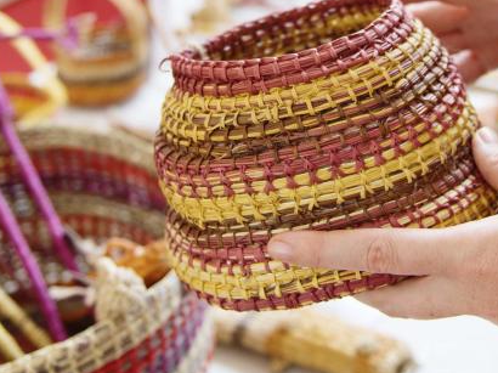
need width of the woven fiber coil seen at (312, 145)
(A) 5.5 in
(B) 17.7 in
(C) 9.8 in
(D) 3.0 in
A
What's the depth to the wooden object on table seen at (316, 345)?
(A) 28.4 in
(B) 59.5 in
A
